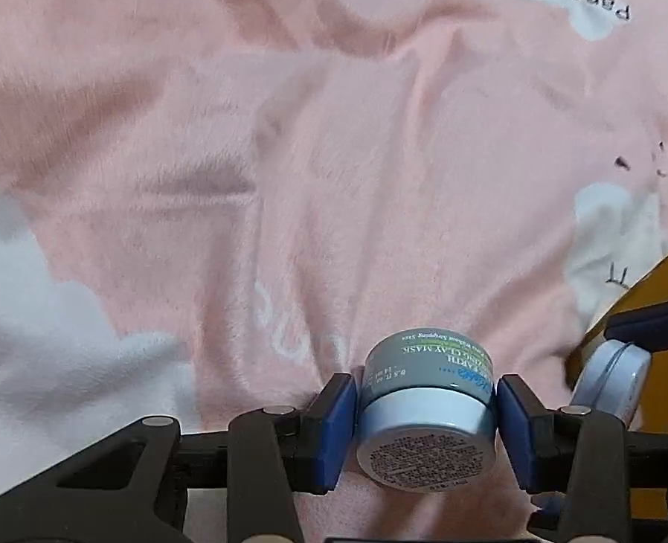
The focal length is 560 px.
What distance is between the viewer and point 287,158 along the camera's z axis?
0.741 feet

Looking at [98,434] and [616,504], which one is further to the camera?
[98,434]

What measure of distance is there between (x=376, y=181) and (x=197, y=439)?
0.173m

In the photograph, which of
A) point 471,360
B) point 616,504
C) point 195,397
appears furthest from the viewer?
point 195,397

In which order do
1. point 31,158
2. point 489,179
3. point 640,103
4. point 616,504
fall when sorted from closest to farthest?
point 616,504 → point 31,158 → point 489,179 → point 640,103

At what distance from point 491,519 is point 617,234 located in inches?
6.86

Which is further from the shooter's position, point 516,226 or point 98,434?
point 516,226

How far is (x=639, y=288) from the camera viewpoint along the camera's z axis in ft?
0.805

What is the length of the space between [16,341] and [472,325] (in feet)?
0.601

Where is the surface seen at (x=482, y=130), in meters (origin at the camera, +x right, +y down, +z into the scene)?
(0.079, -0.077, 0.287)

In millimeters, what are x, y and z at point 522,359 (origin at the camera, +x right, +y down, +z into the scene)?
(83, 40, 236)

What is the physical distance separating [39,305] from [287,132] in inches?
5.13

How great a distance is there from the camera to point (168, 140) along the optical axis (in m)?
0.178

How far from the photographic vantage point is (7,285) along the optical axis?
0.411 ft

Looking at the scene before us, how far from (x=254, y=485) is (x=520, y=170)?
0.788ft

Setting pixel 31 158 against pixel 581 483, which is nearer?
pixel 581 483

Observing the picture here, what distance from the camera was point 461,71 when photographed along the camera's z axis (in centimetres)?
31.0

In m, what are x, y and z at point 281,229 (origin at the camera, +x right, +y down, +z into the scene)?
(-0.020, -0.016, 0.211)

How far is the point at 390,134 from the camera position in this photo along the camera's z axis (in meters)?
0.271

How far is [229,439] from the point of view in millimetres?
101

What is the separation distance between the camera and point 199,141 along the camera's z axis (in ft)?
0.617

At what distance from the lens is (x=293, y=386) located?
0.635ft

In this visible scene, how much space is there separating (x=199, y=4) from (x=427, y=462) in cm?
19.9
